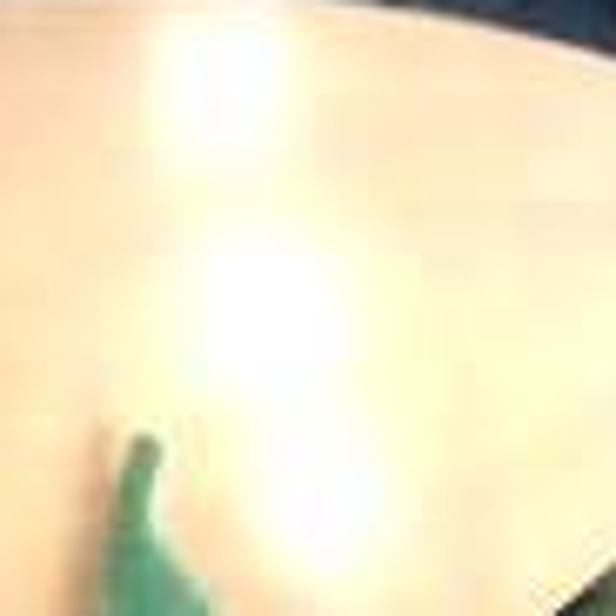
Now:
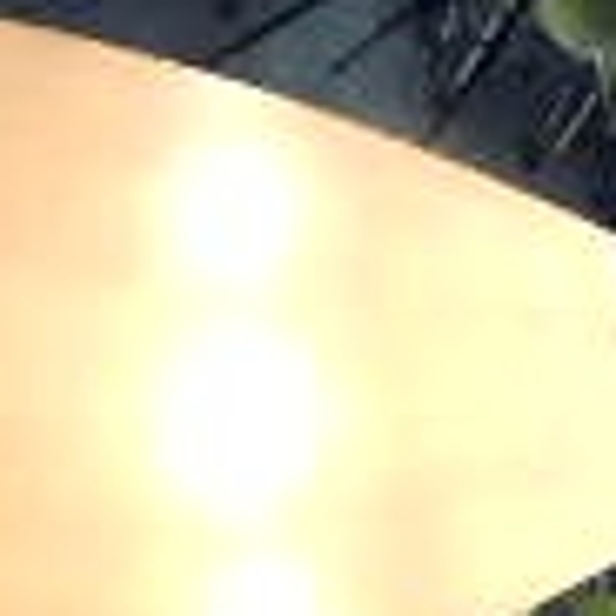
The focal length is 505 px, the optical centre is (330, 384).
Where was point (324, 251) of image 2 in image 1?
[151, 219]
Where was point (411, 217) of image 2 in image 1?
[321, 105]
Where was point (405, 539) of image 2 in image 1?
[366, 605]
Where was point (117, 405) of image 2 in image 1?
out of view
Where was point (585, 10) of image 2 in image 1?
out of view
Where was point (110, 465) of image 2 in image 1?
out of view
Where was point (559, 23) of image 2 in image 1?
out of view
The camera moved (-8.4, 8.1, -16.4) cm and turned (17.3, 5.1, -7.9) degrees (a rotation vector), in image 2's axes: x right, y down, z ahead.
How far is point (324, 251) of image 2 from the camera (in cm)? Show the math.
Match in image 1: (151, 219)
Lens distortion: too large to triangulate
Estimated depth ~ 37.3 cm
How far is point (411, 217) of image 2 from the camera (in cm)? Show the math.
Match in image 1: (321, 105)
Lens distortion: too large to triangulate
Estimated depth ~ 43.0 cm
